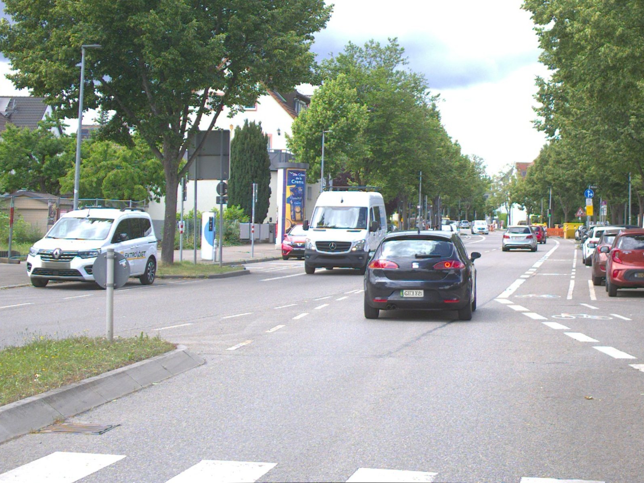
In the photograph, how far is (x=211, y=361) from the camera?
14.7 m

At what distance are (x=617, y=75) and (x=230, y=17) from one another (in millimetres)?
12122

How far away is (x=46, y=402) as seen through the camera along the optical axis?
34.6 feet

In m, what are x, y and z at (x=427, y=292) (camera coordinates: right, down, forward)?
(1.61, 0.77, 21.03)

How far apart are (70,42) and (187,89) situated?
145 inches

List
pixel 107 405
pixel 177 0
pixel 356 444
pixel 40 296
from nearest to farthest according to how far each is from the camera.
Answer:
pixel 356 444 < pixel 107 405 < pixel 40 296 < pixel 177 0

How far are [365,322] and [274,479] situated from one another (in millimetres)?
13245

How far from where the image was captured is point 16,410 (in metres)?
10.0

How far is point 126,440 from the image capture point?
9648 mm

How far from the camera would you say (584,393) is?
40.7ft

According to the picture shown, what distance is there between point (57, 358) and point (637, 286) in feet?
63.7

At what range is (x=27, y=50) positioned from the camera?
3954cm

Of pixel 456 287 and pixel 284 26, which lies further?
pixel 284 26

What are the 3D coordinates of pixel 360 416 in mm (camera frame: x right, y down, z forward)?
(298, 1362, 10813)

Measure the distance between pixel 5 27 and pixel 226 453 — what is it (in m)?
32.2

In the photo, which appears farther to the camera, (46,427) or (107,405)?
(107,405)

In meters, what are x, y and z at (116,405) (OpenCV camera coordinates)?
(-1.69, 1.35, 11.41)

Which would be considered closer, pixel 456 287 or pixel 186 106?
pixel 456 287

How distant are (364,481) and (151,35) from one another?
30.1 meters

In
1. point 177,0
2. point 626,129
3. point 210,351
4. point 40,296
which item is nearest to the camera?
point 210,351

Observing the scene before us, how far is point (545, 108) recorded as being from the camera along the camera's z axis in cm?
5262

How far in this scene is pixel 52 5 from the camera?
38.0 metres

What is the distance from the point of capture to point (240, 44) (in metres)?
38.9
